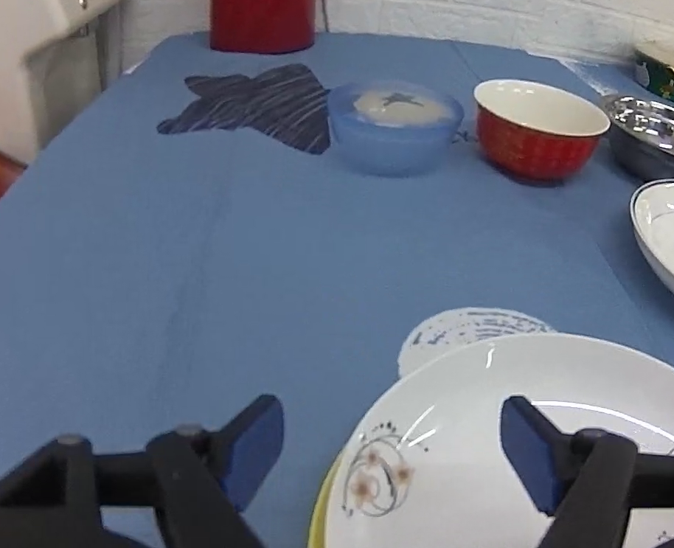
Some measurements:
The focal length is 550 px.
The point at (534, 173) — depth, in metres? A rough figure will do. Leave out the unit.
0.38
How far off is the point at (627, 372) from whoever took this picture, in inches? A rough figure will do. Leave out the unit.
8
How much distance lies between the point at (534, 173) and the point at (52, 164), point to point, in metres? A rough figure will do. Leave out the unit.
0.38
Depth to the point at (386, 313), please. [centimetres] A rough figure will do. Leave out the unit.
28
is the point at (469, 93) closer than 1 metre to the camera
Yes.
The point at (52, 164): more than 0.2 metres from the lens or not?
Yes.
